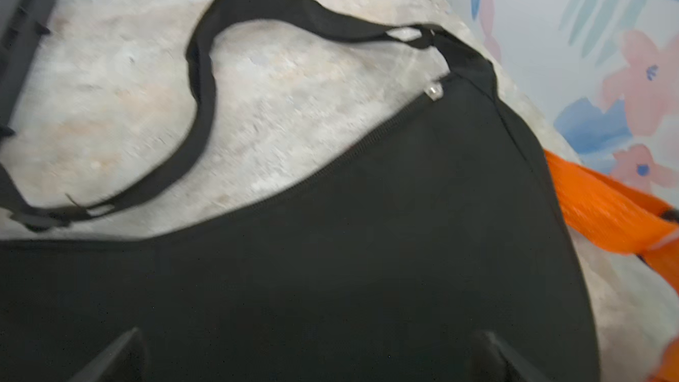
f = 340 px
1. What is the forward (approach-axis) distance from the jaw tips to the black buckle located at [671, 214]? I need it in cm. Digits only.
6.8
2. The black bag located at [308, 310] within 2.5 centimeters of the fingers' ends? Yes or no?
no
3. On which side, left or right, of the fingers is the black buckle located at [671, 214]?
right
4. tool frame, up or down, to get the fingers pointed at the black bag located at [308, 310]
down
